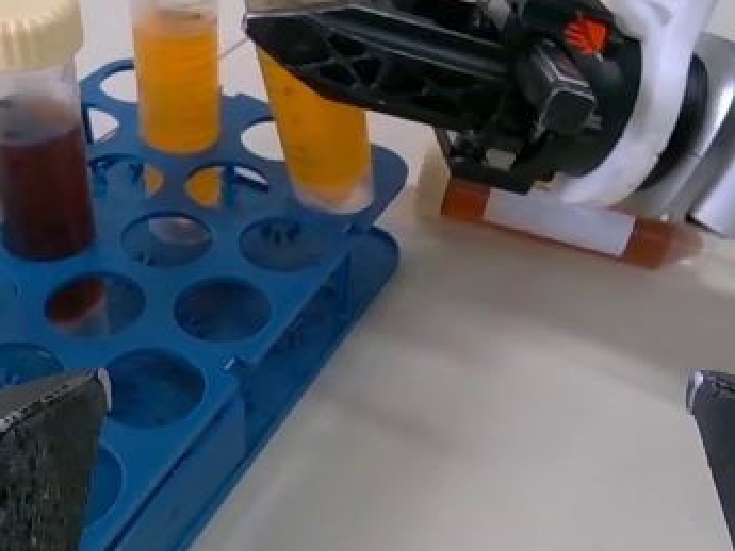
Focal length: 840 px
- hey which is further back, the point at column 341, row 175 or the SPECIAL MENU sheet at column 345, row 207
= Not in view.
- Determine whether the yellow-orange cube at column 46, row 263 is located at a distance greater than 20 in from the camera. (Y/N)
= Not in the image.
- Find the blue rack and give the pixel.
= column 173, row 379
